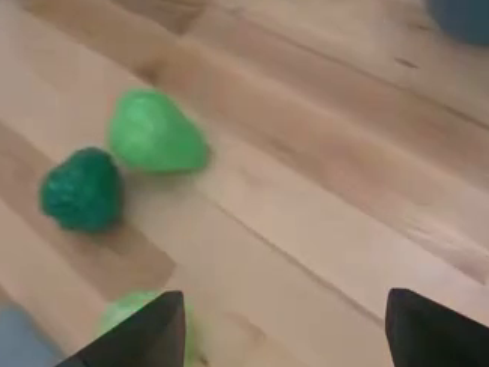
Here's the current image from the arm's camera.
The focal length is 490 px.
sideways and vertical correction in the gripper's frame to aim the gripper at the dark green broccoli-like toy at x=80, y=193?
left: 10.8 centimetres, then down: 3.1 centimetres
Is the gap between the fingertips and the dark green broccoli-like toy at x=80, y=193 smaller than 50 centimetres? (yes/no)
yes
